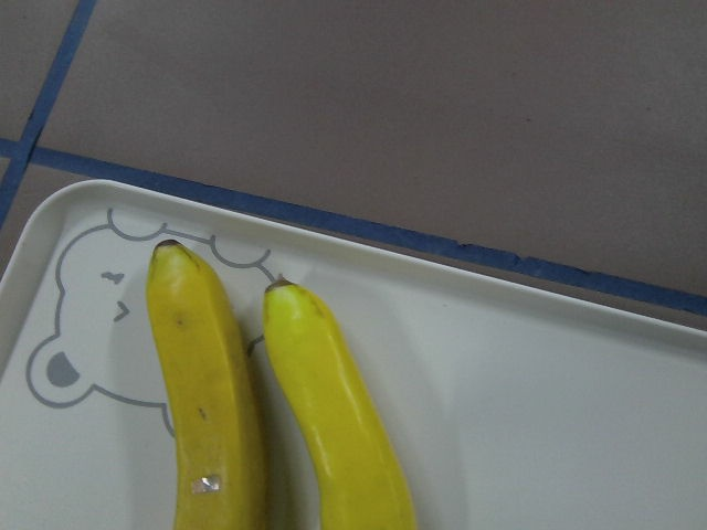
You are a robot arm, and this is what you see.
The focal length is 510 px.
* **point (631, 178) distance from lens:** 271 mm.
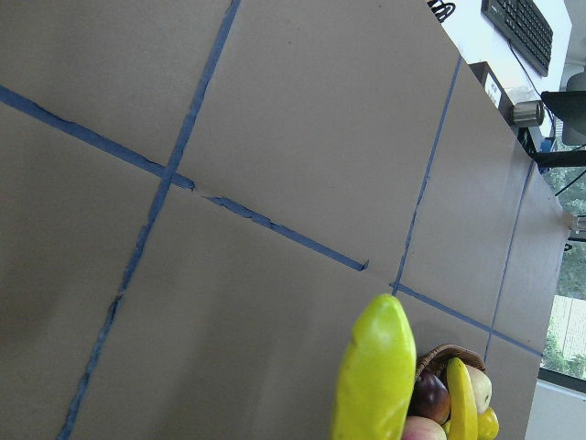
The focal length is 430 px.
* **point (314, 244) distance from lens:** 504 mm.
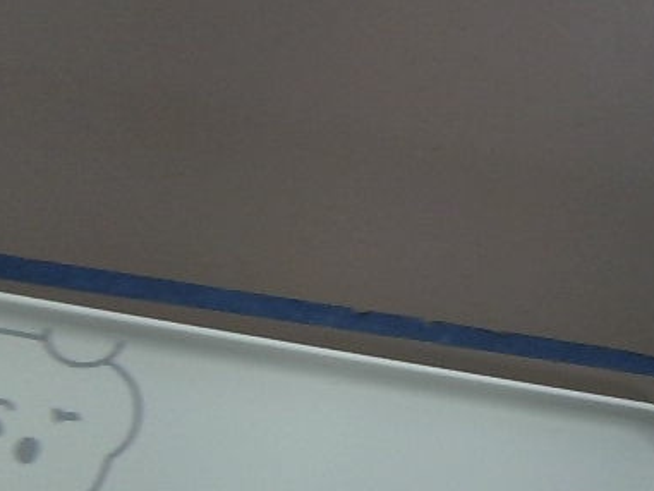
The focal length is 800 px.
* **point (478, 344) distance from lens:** 350 mm.
